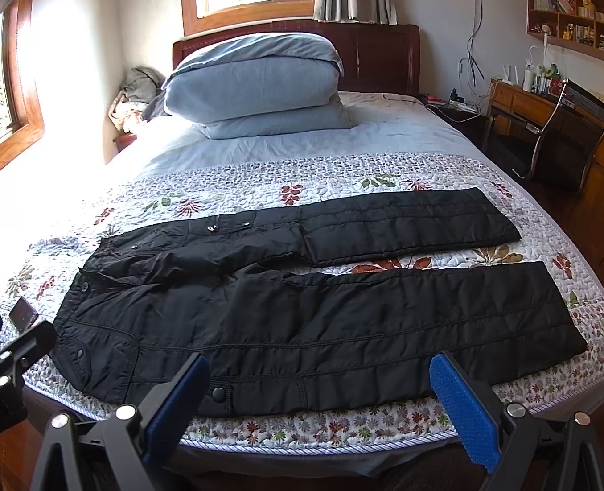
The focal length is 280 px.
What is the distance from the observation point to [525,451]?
0.121 ft

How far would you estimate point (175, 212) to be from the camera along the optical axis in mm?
679

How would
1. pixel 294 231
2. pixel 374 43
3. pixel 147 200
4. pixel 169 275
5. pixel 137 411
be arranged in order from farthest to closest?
pixel 374 43 > pixel 147 200 > pixel 294 231 > pixel 169 275 > pixel 137 411

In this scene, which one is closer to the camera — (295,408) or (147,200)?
(295,408)

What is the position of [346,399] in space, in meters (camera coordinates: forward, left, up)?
(0.279, -0.050, -0.178)

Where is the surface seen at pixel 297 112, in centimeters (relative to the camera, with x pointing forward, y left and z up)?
(100.1, 2.4, 52.9)

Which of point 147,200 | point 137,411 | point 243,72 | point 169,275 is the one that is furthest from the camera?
point 243,72

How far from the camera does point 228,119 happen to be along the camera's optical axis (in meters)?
1.021

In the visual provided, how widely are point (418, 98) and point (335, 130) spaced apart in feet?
3.538

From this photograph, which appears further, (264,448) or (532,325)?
(532,325)

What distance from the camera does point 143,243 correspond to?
1.749ft

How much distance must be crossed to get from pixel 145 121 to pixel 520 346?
2.169m

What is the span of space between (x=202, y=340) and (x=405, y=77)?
6.681 ft

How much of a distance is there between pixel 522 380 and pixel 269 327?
374 mm

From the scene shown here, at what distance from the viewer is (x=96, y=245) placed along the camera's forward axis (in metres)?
0.586

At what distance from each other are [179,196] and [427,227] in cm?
66.3

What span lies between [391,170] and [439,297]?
47.9 cm

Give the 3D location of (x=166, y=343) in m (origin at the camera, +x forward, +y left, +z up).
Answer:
(0.343, 0.198, -0.135)

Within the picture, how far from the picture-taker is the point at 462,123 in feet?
5.061

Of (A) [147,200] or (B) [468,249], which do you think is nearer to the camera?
(B) [468,249]

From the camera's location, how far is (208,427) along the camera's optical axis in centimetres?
27.0

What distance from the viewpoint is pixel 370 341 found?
1.096ft

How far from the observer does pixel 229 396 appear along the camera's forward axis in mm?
288
